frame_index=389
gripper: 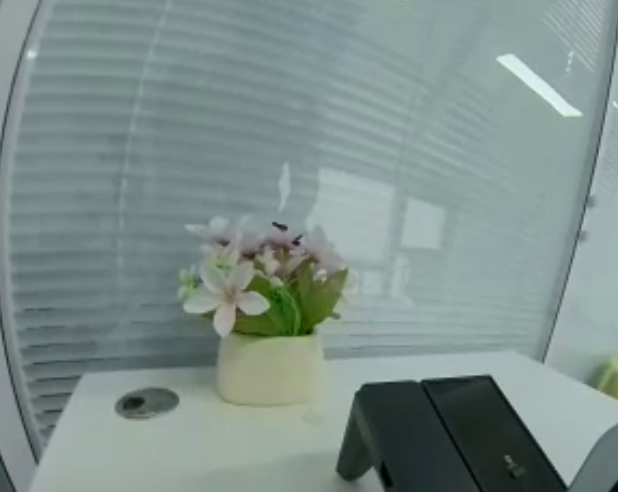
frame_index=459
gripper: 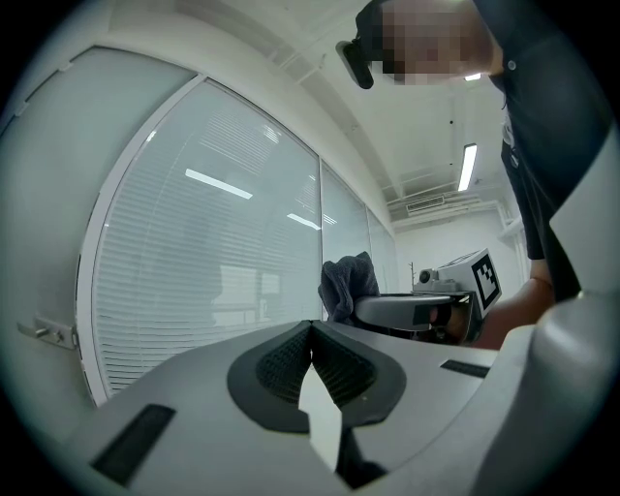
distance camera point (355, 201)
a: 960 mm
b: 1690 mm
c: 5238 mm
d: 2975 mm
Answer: b
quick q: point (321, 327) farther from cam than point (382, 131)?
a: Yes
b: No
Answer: b
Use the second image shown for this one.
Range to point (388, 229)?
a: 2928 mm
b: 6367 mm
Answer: a
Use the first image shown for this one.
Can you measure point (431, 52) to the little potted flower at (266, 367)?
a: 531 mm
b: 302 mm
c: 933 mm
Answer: a
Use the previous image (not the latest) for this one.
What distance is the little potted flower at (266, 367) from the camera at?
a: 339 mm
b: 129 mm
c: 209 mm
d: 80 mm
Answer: a
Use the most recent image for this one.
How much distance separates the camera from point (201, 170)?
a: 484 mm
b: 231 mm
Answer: a
